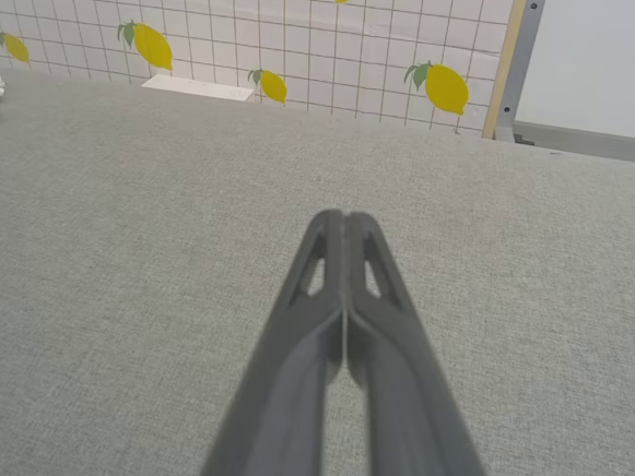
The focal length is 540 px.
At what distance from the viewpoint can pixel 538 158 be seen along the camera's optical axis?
1.507ft

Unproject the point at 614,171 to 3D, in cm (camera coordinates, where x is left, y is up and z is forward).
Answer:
(-25.4, 5.6, 45.0)

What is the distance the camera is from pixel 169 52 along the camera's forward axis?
41.06 inches

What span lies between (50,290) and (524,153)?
15.09 inches

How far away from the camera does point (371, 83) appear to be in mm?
980

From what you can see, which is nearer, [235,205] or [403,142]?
[235,205]

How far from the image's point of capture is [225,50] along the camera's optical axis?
101.2 cm

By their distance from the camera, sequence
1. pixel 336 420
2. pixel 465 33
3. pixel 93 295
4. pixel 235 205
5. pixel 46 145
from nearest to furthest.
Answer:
pixel 336 420
pixel 93 295
pixel 235 205
pixel 46 145
pixel 465 33

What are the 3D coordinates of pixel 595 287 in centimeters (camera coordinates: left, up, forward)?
(-17.1, -3.0, 33.3)

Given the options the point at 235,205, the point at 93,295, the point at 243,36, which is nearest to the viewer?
the point at 93,295

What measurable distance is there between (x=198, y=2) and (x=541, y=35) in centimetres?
65.2

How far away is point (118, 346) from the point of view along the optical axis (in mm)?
288

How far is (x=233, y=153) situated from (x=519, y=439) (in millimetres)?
288

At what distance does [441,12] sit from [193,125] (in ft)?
1.906

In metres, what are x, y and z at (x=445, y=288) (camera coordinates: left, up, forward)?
(-0.077, -0.029, 0.325)

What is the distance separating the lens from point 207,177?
1.316 ft

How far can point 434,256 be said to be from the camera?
34.6 cm

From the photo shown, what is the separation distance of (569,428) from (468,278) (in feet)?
0.322

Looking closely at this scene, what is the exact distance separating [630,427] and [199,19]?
0.956 m

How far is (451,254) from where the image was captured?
0.347m

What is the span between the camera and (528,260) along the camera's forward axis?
348 millimetres

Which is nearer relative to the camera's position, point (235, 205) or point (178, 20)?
point (235, 205)

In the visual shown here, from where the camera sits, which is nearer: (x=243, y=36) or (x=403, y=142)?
(x=403, y=142)
